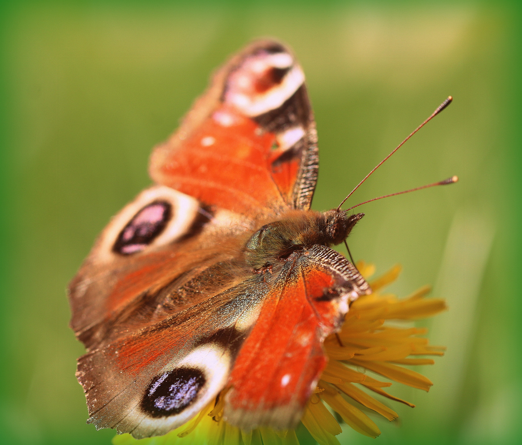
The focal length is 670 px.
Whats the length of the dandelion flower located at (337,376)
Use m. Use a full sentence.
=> Based on the photo, the length of the dandelion flower located at (337,376) is estimated at 0.041 m.
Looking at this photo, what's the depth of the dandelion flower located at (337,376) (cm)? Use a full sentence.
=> In camera coordinates, the dandelion flower located at (337,376) has a depth of 7.6 cm.
